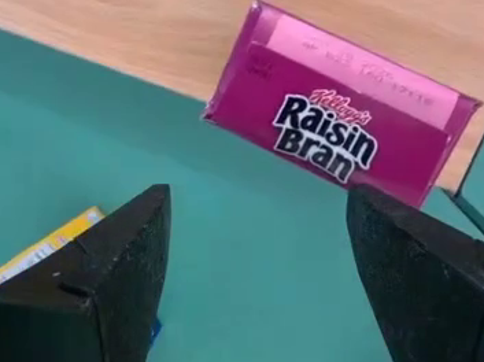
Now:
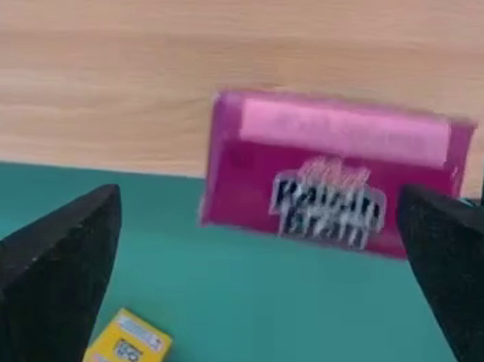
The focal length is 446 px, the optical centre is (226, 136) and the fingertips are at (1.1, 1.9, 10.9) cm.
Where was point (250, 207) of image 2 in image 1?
[255, 114]
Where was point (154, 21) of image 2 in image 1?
out of view
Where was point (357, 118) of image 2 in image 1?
[377, 64]
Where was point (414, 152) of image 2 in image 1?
[420, 108]
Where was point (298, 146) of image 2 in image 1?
[318, 71]
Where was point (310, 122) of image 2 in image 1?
[335, 55]
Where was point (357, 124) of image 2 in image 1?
[375, 69]
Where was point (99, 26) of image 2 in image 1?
out of view
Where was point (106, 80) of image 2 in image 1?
out of view
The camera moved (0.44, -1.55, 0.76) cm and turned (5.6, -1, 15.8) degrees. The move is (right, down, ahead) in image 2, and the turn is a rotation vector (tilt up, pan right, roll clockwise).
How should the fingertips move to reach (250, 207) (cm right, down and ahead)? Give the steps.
Match in image 1: (255, 114)
Lens distortion: small
With the camera's turn undone = (255, 114) rotated by (-5.6, 1, -15.8) degrees = (262, 149)
Shift in y = 149 − 207 = -58 px
Pixels from centre = 149 − 136 = 13 px
Depth = (focal length × move down − pixels from centre × move ahead) ÷ shift = (446 × (-1.55) − 13 × 0.76) ÷ (-58) = (-691.3 − 9.88) ÷ (-58) = -701.18 ÷ (-58) = 12.1 cm
Right of the camera = (x − centre x) × depth ÷ focal length = (250 − 226) × 12.1 ÷ 446 = 0.7 cm
Down from the camera = (y − centre y) × depth ÷ focal length = (207 − 136) × 12.1 ÷ 446 = 1.9 cm
From the fingertips = (right, down, depth) − fingertips = (0.7, 1.9, 12.1) − (1.1, 1.9, 10.9) = (-0.4, 0.0, 1.2) cm
Between the fingers? maybe
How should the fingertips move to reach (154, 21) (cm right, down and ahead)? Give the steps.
Match in image 1: out of view, so can't triangulate
Depth ≈ 25.4 cm
Right of the camera = (x − centre x) × depth ÷ focal length = (154 − 226) × 25.4 ÷ 446 = -4.1 cm
Down from the camera = (y − centre y) × depth ÷ focal length = (21 − 136) × 25.4 ÷ 446 = -6.5 cm
From the fingertips = (right, down, depth) − fingertips = (-4.1, -6.5, 25.4) − (1.1, 1.9, 10.9) = (-5.2, -8.4, 14.5) cm
Between the fingers? no
